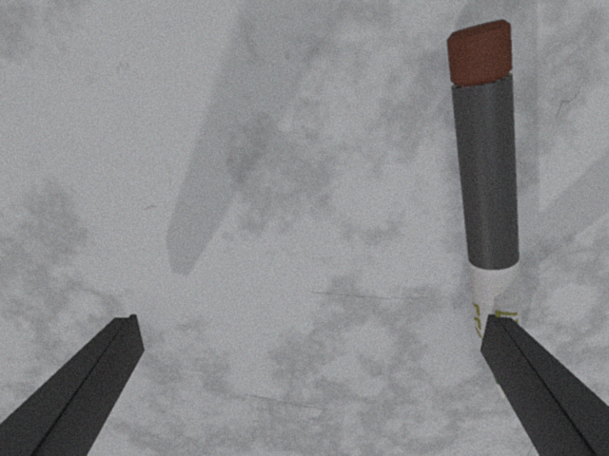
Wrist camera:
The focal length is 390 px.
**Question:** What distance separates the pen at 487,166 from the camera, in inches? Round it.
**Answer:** 3 inches

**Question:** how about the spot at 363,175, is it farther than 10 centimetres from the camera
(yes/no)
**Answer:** No

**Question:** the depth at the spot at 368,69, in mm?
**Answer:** 73 millimetres

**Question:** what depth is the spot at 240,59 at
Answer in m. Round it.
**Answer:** 0.07 metres

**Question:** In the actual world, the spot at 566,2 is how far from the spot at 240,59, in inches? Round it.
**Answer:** 2 inches

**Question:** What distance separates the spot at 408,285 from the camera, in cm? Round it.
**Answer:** 9 centimetres

